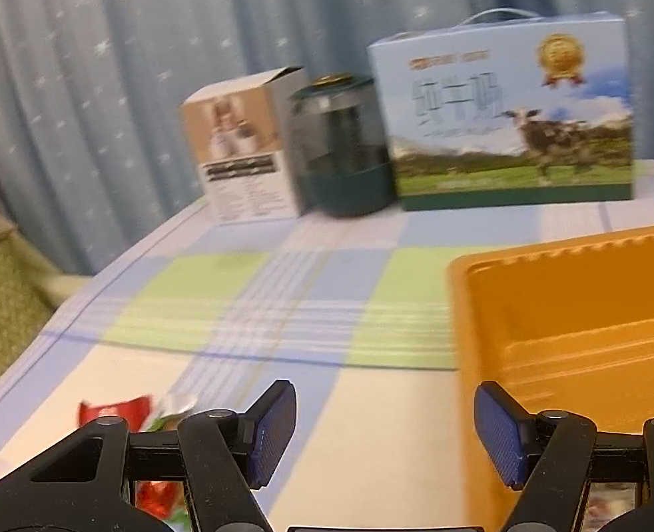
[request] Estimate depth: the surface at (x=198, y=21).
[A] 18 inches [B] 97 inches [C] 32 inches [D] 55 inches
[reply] [C] 32 inches
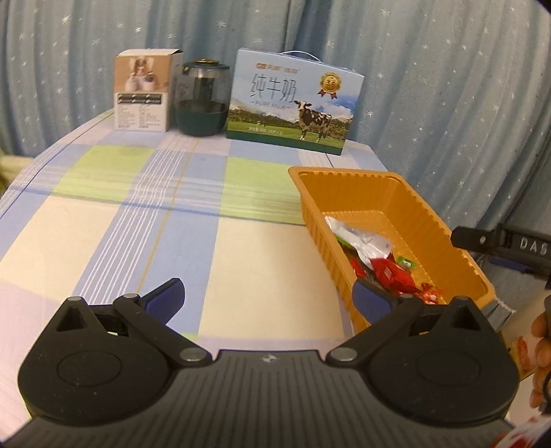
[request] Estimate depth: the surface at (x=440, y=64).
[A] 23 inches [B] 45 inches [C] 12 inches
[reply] [A] 23 inches
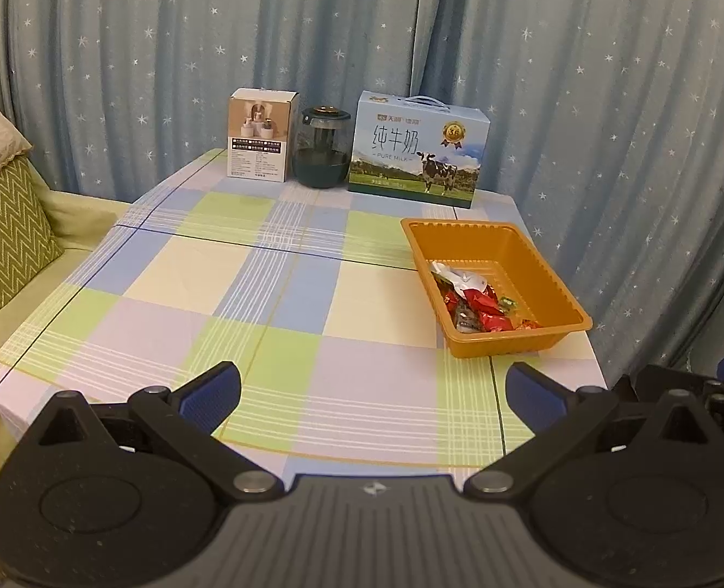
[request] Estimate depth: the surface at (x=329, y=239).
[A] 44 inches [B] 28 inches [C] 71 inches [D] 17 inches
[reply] [B] 28 inches
